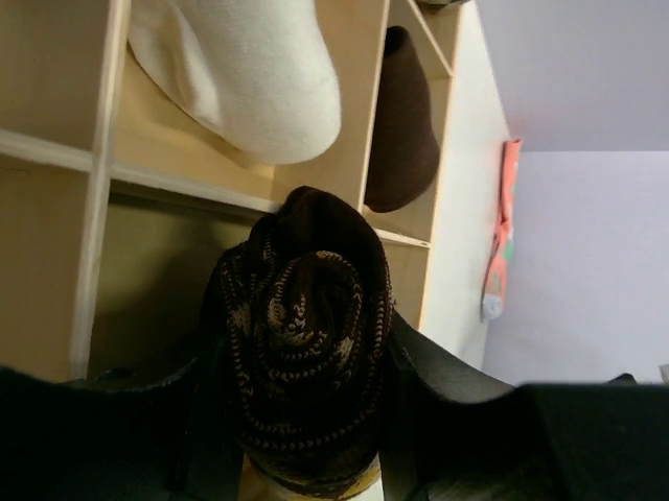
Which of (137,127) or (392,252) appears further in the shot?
(392,252)

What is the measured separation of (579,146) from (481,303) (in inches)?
16.12

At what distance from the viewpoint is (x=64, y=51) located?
90 mm

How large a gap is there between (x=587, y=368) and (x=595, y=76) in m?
0.56

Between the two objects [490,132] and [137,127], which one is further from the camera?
[490,132]

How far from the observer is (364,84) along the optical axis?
0.550 feet

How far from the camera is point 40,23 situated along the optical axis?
93mm

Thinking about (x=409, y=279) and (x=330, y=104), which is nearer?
(x=330, y=104)

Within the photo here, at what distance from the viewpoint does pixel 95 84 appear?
0.08m

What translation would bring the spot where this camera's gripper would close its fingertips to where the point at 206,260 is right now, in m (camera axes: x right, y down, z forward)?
(-0.044, -0.015, 0.011)

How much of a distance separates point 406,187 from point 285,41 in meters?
0.13

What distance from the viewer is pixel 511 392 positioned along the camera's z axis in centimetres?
3.3

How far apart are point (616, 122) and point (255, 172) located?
793 millimetres

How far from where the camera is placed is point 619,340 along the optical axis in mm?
804

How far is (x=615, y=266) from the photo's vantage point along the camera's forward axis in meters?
0.82

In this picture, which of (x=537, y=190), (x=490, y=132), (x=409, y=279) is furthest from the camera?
(x=537, y=190)

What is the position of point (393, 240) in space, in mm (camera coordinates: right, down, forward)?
(32, -7, 217)

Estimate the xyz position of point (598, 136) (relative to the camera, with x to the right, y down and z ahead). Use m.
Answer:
(0.520, -0.229, 0.792)

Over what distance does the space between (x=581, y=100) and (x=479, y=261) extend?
31.5cm

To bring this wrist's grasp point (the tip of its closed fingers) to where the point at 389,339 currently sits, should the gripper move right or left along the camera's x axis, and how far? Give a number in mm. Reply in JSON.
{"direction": "right", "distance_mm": 19}

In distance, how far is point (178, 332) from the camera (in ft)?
0.50

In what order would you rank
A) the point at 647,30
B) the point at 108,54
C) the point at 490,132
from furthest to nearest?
1. the point at 490,132
2. the point at 647,30
3. the point at 108,54

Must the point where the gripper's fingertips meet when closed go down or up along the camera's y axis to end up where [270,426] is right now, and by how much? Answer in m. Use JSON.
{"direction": "down", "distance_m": 0.021}

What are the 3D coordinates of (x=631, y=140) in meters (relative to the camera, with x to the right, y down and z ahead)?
(0.579, -0.219, 0.784)

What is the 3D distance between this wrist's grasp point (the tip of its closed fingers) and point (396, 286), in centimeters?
12.5

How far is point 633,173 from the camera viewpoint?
82.5 cm
